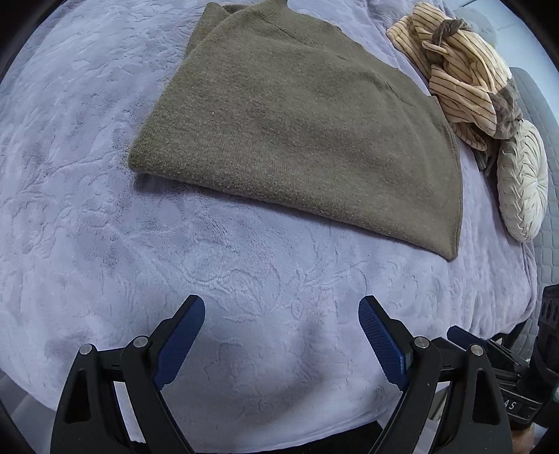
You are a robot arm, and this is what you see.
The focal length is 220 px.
From point (227, 63) to the lavender blanket at pixel (105, 227) it is 16.1 centimetres.
From point (219, 352) to point (383, 299) it is 15.5 centimetres.
From point (414, 329) to point (106, 154) it is 34.8 centimetres.
From point (200, 407) to point (168, 343) it is 9.3 centimetres.
Between point (200, 407) and point (227, 63), the one more in the foreground is point (200, 407).
Between the lavender blanket at pixel (105, 227) and point (414, 329), the object deeper in the scene is point (414, 329).
The range from the camera to point (383, 299) is 18.6 centimetres.
In this image, the depth of point (219, 352) is roughly 13.0 centimetres.
